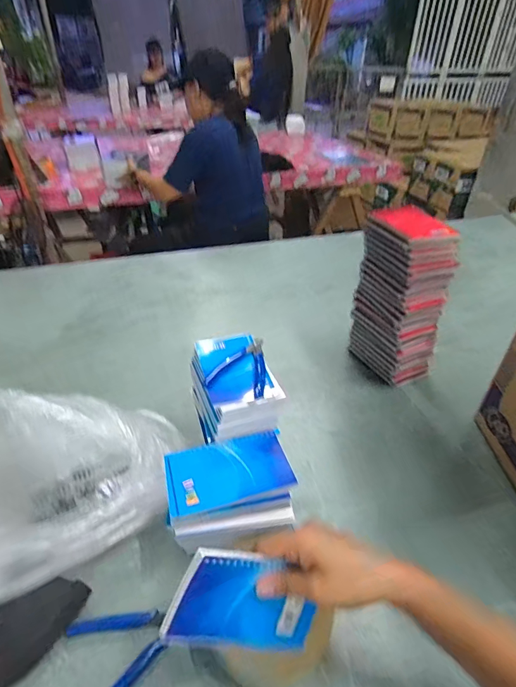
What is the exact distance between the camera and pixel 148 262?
1.158 meters

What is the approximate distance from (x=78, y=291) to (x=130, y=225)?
1463 millimetres

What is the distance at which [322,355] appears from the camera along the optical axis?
0.828 m

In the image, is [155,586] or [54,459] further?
[54,459]

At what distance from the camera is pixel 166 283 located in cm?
104.9

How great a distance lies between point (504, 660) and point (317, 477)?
314 mm

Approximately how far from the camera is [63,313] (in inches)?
37.55

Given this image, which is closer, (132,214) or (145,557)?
(145,557)

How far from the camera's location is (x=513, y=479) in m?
0.564

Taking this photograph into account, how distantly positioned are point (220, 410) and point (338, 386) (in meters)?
0.360

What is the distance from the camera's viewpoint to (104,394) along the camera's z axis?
2.404ft

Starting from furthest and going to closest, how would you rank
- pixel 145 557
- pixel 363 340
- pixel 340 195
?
pixel 340 195
pixel 363 340
pixel 145 557

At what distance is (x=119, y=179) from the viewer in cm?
190.5

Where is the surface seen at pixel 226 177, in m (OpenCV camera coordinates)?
(-0.126, -0.676, 1.633)

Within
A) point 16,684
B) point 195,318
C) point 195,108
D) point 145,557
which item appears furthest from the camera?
point 195,108

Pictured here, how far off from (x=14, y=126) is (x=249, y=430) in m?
1.806

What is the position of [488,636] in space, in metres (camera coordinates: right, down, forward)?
(0.170, 0.216, 0.290)

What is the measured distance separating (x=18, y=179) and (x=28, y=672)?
1.845 metres

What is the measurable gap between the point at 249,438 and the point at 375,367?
381 millimetres

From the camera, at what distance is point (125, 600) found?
43.2 cm

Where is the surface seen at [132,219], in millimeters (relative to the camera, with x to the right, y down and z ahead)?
(-739, -729, 2351)

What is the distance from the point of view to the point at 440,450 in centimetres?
63.0

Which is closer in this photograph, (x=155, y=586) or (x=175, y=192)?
(x=155, y=586)
